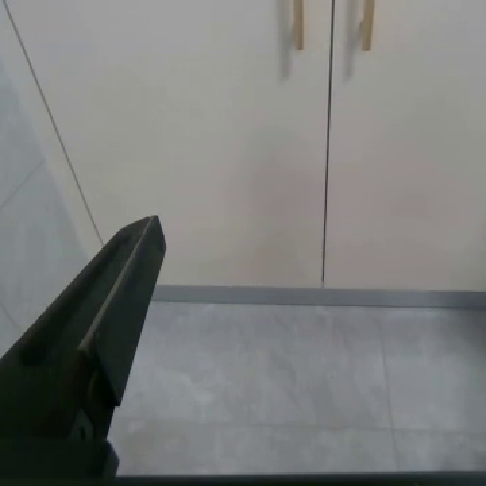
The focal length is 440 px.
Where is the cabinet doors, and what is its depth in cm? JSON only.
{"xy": [272, 149], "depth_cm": 65.1}
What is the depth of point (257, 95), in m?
0.593
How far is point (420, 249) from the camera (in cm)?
78.8
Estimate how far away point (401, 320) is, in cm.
94.1
